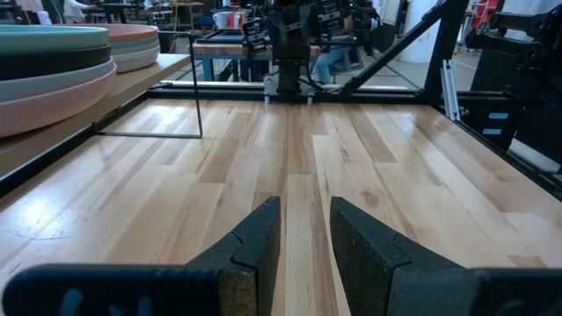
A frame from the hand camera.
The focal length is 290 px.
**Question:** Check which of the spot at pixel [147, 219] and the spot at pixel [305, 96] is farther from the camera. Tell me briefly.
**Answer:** The spot at pixel [305, 96], it's more distant.

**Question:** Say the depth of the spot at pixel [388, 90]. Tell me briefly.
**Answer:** 75.7 cm or so.

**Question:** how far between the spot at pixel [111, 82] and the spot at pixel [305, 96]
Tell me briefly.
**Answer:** About 53.4 cm, straight-line.

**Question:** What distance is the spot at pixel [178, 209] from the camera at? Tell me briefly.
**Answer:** 34.5 cm from the camera.

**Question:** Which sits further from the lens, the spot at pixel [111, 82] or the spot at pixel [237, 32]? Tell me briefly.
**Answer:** the spot at pixel [237, 32]

